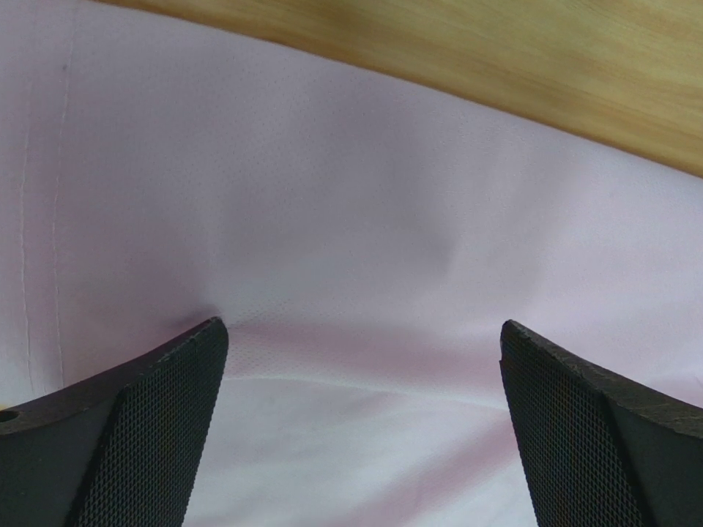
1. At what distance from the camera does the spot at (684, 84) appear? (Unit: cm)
15.9
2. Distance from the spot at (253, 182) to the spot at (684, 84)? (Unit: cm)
14.9
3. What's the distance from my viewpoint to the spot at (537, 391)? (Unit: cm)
11.4
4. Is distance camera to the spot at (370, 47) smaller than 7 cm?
No
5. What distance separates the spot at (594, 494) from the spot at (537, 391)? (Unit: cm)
3.0
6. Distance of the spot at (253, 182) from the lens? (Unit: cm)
13.6
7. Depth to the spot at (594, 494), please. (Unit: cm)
8.6
